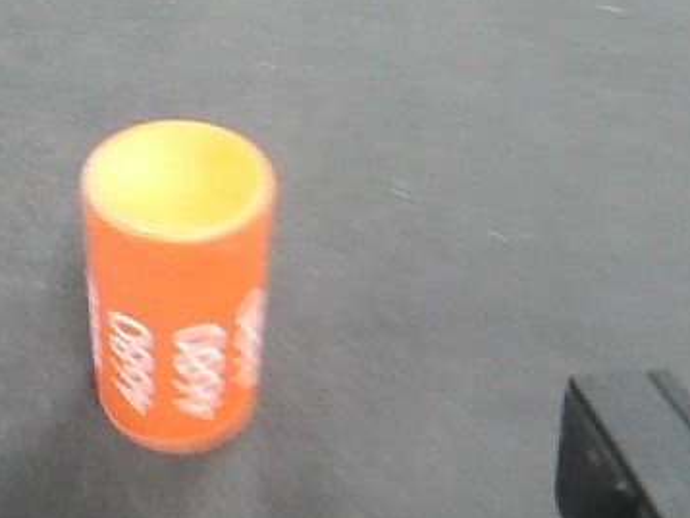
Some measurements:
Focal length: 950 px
Can you tell me whether the surface at column 477, row 112 or the surface at column 195, row 137 is closer to the camera? Return JSON. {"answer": "surface at column 195, row 137"}
Can you tell me whether the surface at column 457, row 14 or the surface at column 336, row 287 is closer to the camera? Return JSON. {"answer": "surface at column 336, row 287"}
Can you tell me whether the surface at column 336, row 47 or the surface at column 259, row 382 is closer to the camera? Return JSON. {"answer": "surface at column 259, row 382"}
Estimate how far from the lens the surface at column 625, row 141 is. (Unit: centimeters) Return JSON. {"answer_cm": 38.3}
